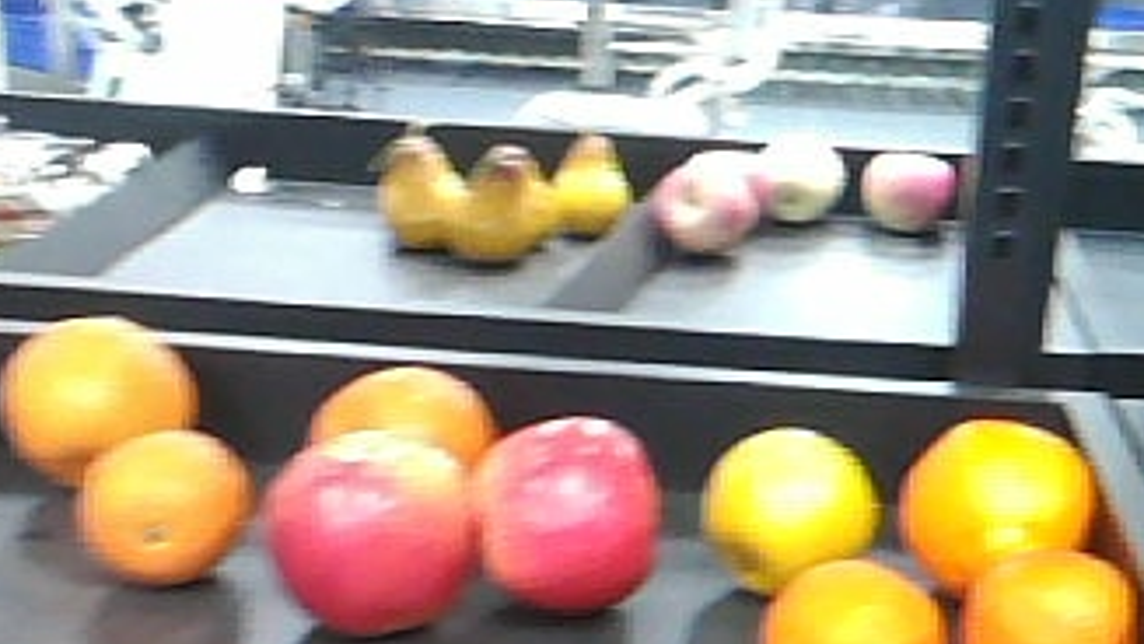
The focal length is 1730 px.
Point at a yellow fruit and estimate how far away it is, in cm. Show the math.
Location: (795, 502)
Opposite edges: (706, 538), (867, 467)
Span in pixels = √((867 - 706)² + (538 - 467)²) = 176 px
Actual span ≈ 8.6 cm
Distance from the camera = focal length × actual span / span in pixels = 1730 × 8.6 / 176 = 84.5 cm
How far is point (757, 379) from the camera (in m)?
0.994
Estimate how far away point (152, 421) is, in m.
0.924
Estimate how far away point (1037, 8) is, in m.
0.927
